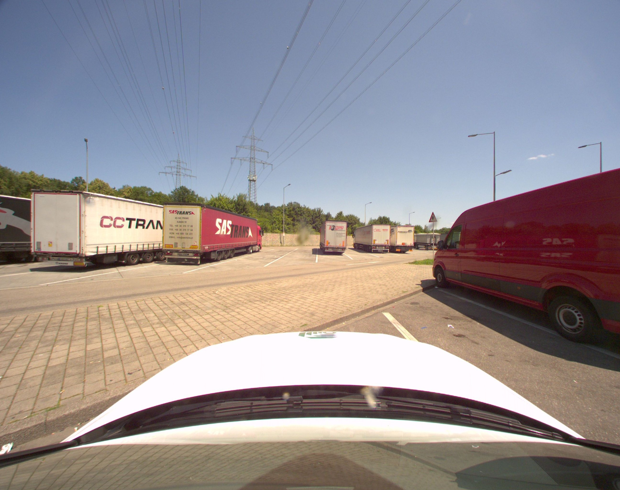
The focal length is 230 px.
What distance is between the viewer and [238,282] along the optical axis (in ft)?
29.4

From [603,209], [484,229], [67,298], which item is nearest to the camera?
[603,209]

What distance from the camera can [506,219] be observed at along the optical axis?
5.06m

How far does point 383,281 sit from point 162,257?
16496 millimetres

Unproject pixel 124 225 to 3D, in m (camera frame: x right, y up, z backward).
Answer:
(-11.32, 1.06, -13.81)

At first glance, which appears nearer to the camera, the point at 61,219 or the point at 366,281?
the point at 366,281

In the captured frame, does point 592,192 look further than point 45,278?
No

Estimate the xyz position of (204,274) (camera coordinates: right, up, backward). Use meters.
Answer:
(-5.59, -1.54, -11.80)

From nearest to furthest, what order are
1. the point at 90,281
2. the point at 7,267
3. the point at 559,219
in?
the point at 559,219
the point at 90,281
the point at 7,267

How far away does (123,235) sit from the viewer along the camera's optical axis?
1378 centimetres

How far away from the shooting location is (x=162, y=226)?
17230mm

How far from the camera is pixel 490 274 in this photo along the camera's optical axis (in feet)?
17.8

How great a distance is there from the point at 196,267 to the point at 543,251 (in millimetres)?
15540

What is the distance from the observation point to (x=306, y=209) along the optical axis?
59766 millimetres

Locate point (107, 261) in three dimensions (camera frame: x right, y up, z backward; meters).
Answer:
(-11.50, -1.01, -12.93)

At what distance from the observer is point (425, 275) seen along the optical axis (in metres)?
10.2

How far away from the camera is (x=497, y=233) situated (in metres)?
5.27

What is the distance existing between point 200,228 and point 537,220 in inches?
615

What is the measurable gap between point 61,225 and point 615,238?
60.5ft

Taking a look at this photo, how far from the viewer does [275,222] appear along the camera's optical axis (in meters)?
52.5

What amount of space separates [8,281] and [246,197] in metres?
39.6

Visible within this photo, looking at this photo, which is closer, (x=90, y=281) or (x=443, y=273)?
(x=443, y=273)

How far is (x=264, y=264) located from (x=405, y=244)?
2263cm
